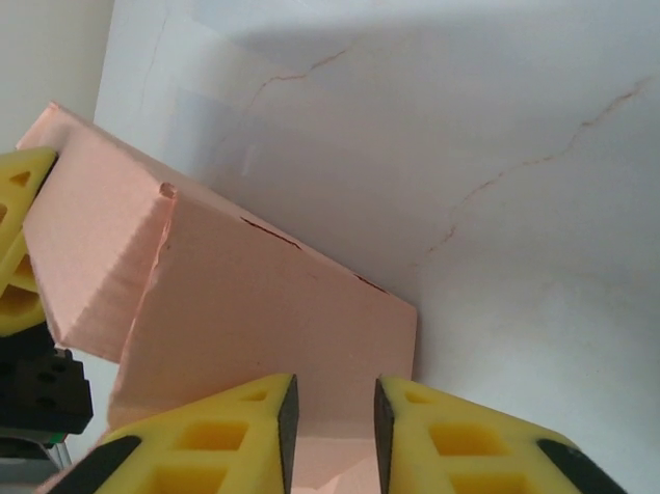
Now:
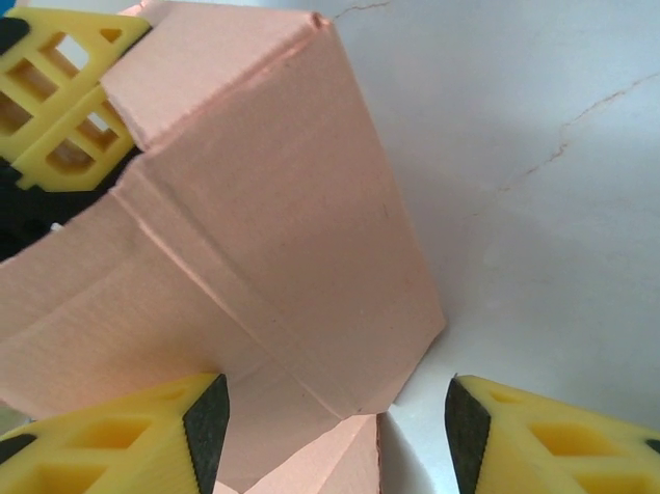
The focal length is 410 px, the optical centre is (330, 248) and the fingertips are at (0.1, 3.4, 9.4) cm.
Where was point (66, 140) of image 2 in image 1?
[9, 286]
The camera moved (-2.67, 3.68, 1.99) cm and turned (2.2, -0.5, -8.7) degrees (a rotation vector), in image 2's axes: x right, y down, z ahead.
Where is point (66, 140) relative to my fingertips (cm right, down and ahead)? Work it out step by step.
In image 1: (9, 286)
Lens distortion: small
Corrected for the turn = (9, 286) rotated by (-2.2, 0.5, 8.7) degrees = (11, 253)
Shift in y = 253 - 140 = 113 px
Pixels from centre = 253 - 248 = 5 px
Depth = (focal length * move down - pixels from centre * move ahead) / shift = (410 * 3.68 - 5 * 1.99) / 113 = (1508.8 - 9.95) / 113 = 1498.85 / 113 = 13.3 cm
Right of the camera = (x - centre x) * depth / focal length = (66 - 330) * 13.3 / 410 = -8.6 cm
Down from the camera = (y - centre y) * depth / focal length = (140 - 248) * 13.3 / 410 = -3.5 cm
From the fingertips = (right, down, depth) - fingertips = (-8.6, -3.5, 13.3) - (0.1, 3.4, 9.4) = (-8.7, -6.9, 3.9) cm
Between the fingers? no
